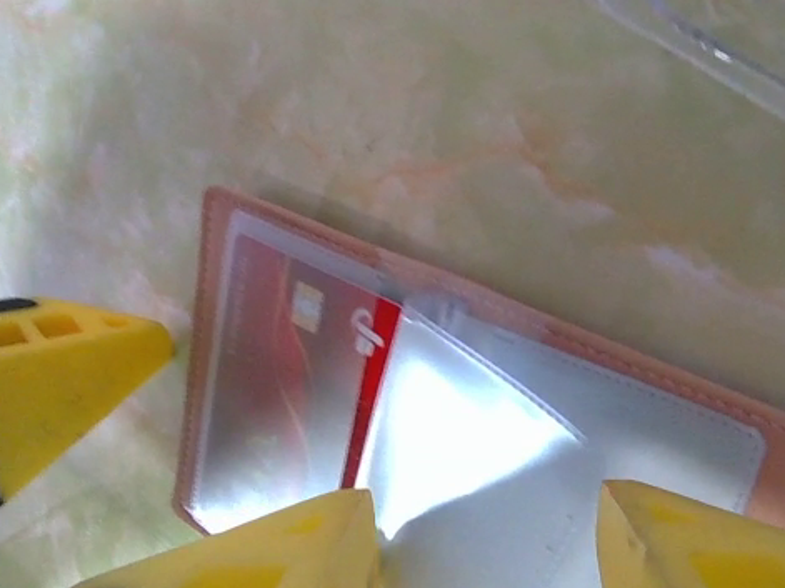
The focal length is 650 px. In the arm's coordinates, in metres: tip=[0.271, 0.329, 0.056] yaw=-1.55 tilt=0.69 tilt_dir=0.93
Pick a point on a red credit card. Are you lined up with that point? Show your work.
Red credit card: pixel (304, 335)
Going straight down, the gripper lands at: (590, 444)
Gap right in the image ≈ -0.075 m
Gap up in the image ≈ 0.017 m
Image right, in the arm's axes = (cos(yaw), sin(yaw)) = (cos(-1.55), sin(-1.55)) = (0.021, -1.000)
Image up, in the arm's axes = (-sin(yaw), cos(yaw)) = (1.000, 0.021)
Move = gap right * image right + gap up * image up = -0.075 * (0.021, -1.000) + 0.017 * (1.000, 0.021) = (0.015, 0.075) m
Goal = tip + move = (0.271, 0.329) + (0.015, 0.075) = (0.286, 0.404) m
Length of the move = sqrt(0.015^2 + 0.075^2) = 0.076 m
Lined up (within 0.02 m)? 0.076 >= 0.02, so no
